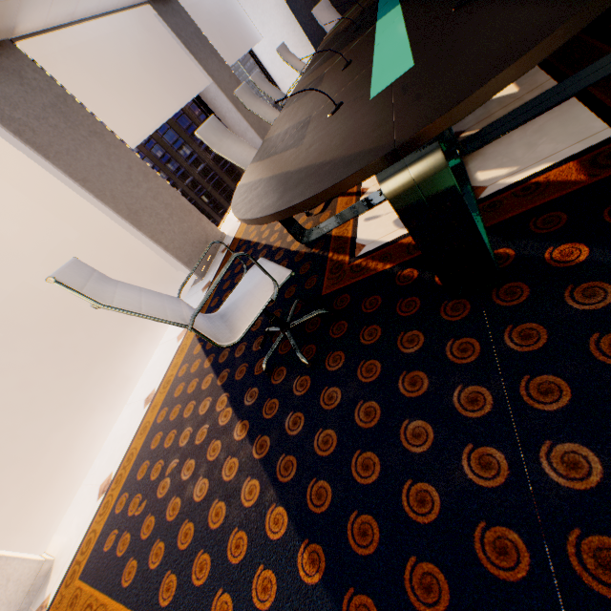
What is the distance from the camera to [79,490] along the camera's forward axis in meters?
2.75

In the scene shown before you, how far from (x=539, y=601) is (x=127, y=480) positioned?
8.29 feet

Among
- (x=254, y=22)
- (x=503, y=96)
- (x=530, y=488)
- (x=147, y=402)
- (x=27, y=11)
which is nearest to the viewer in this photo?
(x=530, y=488)

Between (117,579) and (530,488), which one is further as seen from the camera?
(117,579)

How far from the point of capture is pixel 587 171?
4.27ft

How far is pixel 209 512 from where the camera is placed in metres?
1.56

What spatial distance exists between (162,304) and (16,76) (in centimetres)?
369

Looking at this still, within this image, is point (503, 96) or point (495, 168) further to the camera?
point (503, 96)

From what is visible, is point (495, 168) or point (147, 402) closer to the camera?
point (495, 168)

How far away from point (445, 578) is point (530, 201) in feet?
4.90

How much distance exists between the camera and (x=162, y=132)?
208 ft

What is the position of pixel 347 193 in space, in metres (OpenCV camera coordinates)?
(0.38, -1.01, 2.75)

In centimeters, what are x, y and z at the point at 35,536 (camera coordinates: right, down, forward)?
(-227, 194, 257)

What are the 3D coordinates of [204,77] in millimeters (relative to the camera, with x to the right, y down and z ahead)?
(-1930, -4364, 5855)

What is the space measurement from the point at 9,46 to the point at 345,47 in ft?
11.6

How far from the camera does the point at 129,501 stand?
210 cm

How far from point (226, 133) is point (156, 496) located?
309cm

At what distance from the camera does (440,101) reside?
875 mm

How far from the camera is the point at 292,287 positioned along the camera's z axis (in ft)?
7.82

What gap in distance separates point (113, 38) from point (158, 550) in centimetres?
8119

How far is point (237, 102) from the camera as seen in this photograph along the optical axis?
6.29m

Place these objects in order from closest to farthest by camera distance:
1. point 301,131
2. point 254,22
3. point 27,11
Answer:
1. point 301,131
2. point 27,11
3. point 254,22

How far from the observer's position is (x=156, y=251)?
392 centimetres
